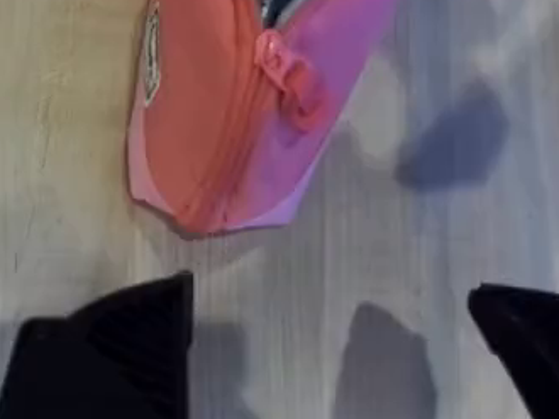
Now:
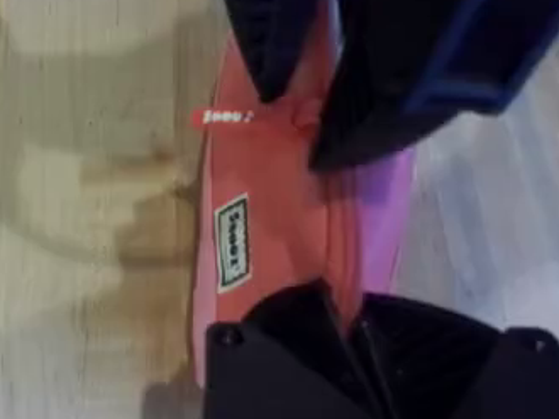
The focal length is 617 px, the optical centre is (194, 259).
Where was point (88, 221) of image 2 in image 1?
[57, 24]
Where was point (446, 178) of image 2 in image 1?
[421, 22]
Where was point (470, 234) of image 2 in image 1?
[434, 80]
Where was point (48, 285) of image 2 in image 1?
[12, 83]
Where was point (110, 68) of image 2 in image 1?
out of view
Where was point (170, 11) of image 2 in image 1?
out of view
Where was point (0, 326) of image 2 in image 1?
out of view
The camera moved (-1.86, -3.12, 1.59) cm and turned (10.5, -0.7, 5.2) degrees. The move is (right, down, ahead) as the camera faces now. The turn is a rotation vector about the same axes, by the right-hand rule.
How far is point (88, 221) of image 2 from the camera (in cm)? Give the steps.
Same point in image 1: (57, 24)
Lens distortion: small
With the camera's turn undone = (57, 24) rotated by (-10.5, 0.7, -5.2) degrees = (57, 159)
Parallax in y = 159 - 221 = -62 px
Pixels from centre = 159 - 259 = -100 px
Depth = (focal length × move down - pixels from centre × move ahead) / parallax = (617 × (-3.12) - (-100) × 1.59) / (-62) = (-1925.04 - (-159)) / (-62) = -1766.04 / (-62) = 28.5 cm
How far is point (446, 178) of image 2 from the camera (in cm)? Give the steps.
Same point in image 1: (421, 22)
Lens distortion: small
With the camera's turn undone = (421, 22) rotated by (-10.5, 0.7, -5.2) degrees = (401, 125)
Parallax in y = 125 - 178 = -53 px
Pixels from centre = 125 - 259 = -134 px
Depth = (focal length × move down - pixels from centre × move ahead) / parallax = (617 × (-3.12) - (-134) × 1.59) / (-53) = (-1925.04 - (-213.06)) / (-53) = -1711.98 / (-53) = 32.3 cm
